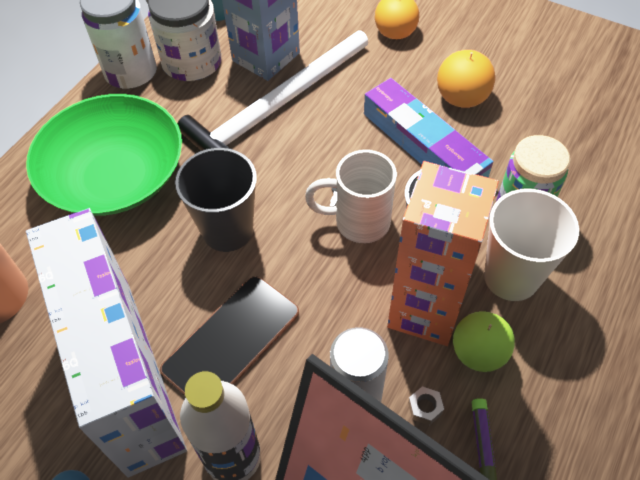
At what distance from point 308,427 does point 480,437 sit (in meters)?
0.216

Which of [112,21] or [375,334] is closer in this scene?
[375,334]

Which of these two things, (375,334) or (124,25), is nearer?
(375,334)

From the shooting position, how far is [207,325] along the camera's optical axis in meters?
0.786

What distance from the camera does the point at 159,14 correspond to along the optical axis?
3.005ft

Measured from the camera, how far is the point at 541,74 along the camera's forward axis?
3.285 feet

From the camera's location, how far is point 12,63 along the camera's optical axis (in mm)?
2180

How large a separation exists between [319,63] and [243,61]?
112 millimetres

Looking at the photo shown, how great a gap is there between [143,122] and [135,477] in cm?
45.9

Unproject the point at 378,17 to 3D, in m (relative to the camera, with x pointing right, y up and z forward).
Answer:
(0.085, 0.323, 1.014)

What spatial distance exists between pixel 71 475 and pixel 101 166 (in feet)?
1.345

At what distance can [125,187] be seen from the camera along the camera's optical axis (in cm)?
89.9

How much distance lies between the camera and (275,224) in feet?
2.850

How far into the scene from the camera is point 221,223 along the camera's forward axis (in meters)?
0.780

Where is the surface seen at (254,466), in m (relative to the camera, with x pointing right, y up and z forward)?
(-0.065, -0.224, 0.692)

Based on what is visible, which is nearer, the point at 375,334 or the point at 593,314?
the point at 375,334

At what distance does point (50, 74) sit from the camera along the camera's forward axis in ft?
7.056

